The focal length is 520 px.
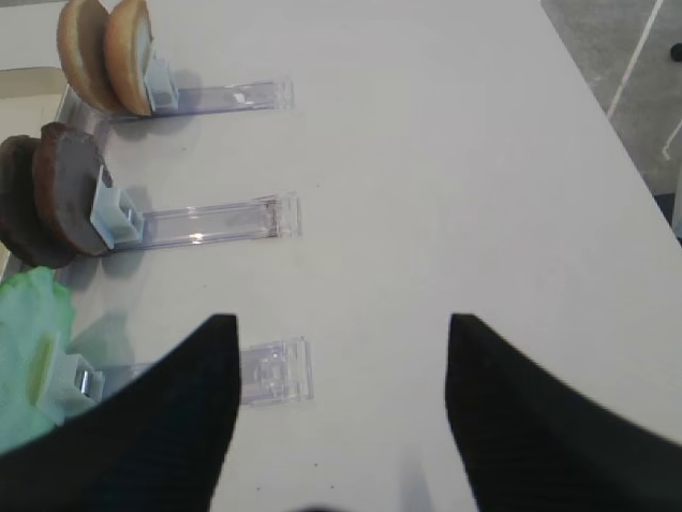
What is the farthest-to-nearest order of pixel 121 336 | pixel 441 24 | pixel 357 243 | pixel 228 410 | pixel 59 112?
pixel 441 24 → pixel 59 112 → pixel 357 243 → pixel 121 336 → pixel 228 410

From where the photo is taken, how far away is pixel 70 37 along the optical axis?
0.390 metres

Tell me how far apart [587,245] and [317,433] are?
0.231 m

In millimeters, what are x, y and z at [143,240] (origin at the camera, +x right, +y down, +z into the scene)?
(-149, -11, 396)

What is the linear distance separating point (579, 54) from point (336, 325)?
6.117ft

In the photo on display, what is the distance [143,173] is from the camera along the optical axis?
43.8 centimetres

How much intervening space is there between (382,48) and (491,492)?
1.636 ft

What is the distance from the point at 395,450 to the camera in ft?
0.992

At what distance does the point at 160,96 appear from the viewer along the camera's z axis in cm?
45.2

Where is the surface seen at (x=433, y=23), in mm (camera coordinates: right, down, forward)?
(98, -246, 548)

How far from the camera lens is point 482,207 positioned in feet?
1.318

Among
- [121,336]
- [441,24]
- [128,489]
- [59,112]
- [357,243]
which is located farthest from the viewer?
[441,24]

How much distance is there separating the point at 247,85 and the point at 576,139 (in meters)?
0.301

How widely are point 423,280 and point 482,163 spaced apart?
126 mm

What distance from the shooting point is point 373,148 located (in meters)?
0.444

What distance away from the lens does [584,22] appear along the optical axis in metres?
1.944

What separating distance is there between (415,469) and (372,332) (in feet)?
0.284

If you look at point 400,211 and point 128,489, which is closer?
point 128,489

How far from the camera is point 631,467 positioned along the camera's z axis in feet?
0.203

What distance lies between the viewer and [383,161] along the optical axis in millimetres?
434

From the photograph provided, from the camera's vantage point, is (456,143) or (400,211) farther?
(456,143)

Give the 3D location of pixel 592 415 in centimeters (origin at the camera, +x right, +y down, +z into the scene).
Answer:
(3.6, 2.3, 7.7)

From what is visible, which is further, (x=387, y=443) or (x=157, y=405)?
(x=387, y=443)
